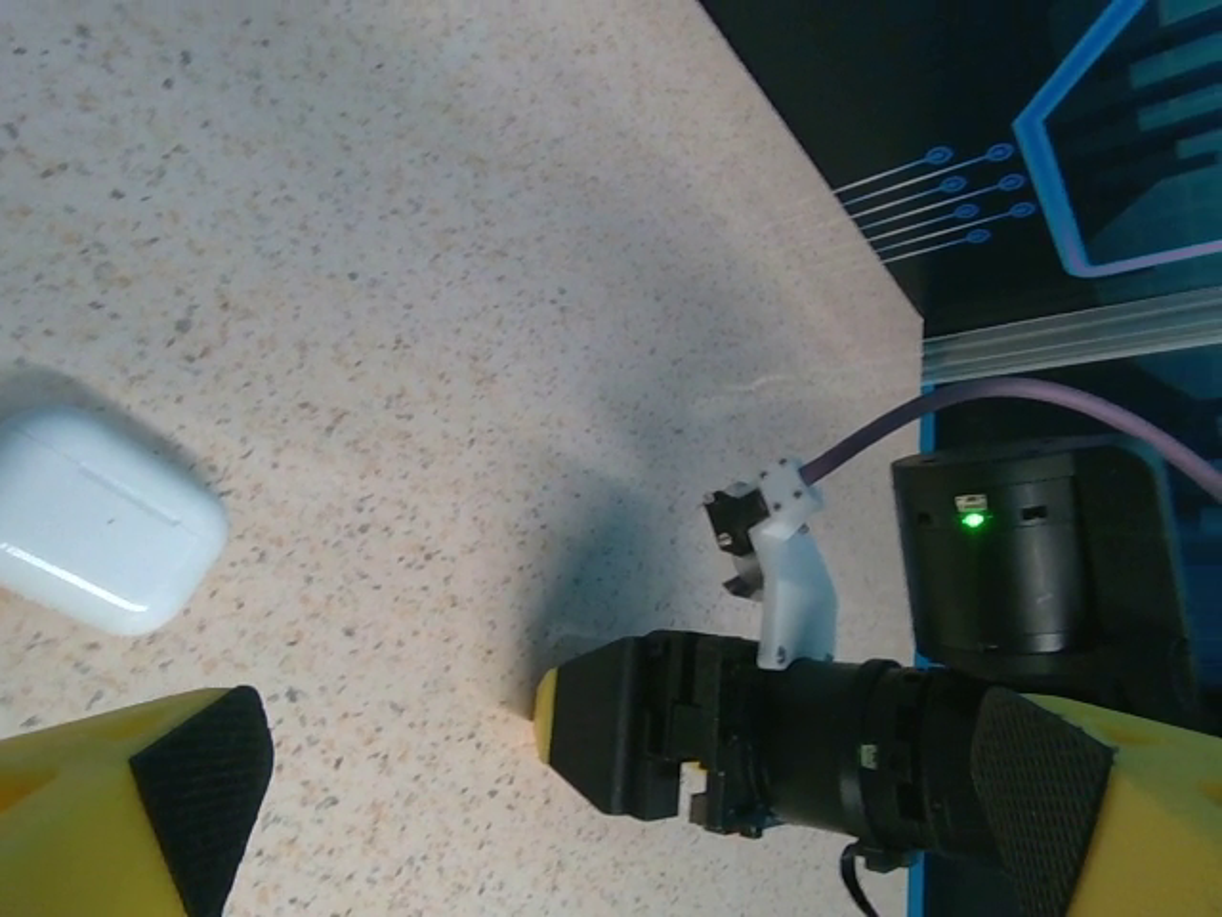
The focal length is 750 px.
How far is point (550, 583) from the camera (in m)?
0.326
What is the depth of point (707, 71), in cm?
47.7
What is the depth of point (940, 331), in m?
0.792
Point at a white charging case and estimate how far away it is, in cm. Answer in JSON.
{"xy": [111, 533], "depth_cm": 18.3}
